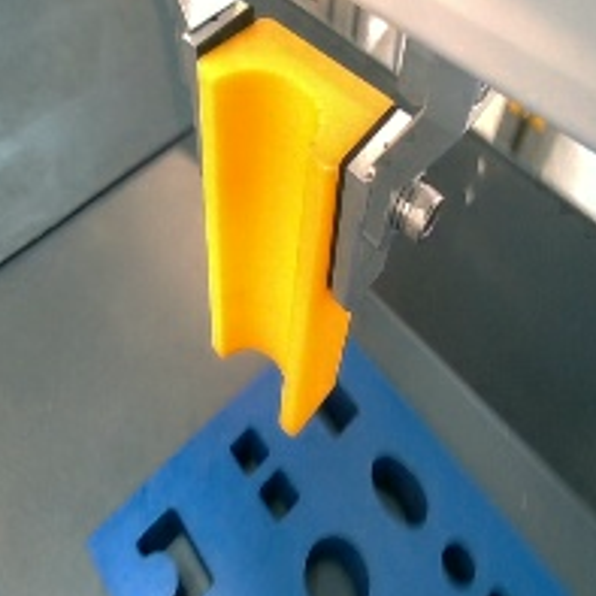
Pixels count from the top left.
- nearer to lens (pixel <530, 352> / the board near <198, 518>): the board near <198, 518>
